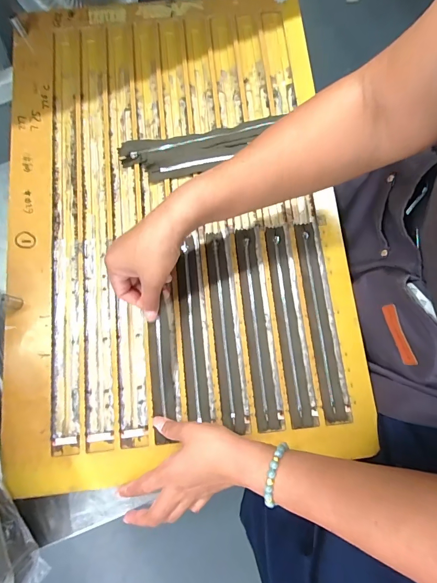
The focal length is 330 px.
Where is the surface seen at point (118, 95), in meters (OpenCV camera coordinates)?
(-0.151, -0.297, 0.506)

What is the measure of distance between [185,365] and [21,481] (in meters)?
0.23

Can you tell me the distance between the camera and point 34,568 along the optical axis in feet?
1.18

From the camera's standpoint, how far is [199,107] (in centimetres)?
49.8

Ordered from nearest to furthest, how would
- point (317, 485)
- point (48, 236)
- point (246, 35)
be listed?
point (317, 485)
point (48, 236)
point (246, 35)

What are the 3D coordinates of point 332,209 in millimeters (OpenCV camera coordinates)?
(157, -113, 454)

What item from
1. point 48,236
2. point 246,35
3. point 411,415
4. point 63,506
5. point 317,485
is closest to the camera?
point 317,485

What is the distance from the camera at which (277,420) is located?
0.40 metres

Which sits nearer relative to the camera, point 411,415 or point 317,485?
point 317,485

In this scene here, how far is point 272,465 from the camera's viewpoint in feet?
1.01

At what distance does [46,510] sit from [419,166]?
58.7 centimetres

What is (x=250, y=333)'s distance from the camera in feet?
1.40

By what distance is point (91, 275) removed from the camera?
44.9 cm

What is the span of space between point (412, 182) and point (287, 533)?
0.41 metres

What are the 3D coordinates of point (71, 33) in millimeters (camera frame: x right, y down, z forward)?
(-231, -407, 527)

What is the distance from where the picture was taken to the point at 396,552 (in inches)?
9.96

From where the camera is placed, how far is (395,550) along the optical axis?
0.25 m

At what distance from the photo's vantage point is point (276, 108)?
494 millimetres

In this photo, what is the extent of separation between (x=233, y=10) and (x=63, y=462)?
69.8cm

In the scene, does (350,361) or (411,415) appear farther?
(350,361)

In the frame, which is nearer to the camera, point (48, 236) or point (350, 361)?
point (350, 361)

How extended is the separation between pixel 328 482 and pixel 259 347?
16.9 cm

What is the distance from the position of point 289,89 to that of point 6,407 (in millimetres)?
585
